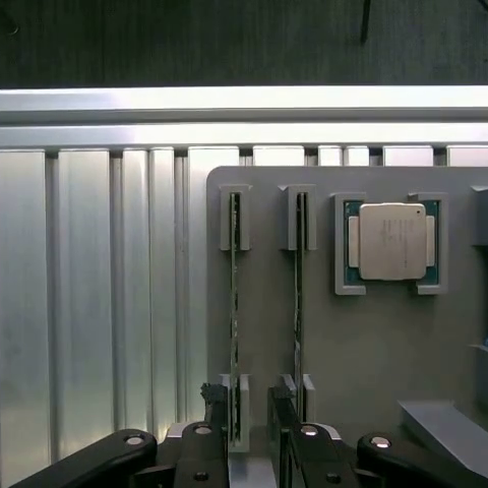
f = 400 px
Hooking the square silver-lidded processor chip at column 392, row 241 and towing it leftward across the picture would take it which way, away from the centre or toward the centre? -> toward the centre
Suppose a robot must pull the square silver-lidded processor chip at column 392, row 241, not push it, so it ends up further off-centre in the image. Which side of the square silver-lidded processor chip at column 392, row 241 should the gripper hold, right or left? -> right
Which vertical edge of the picture, right or left, is nearest to the flat grey plastic holder plate at column 381, row 357? -> right
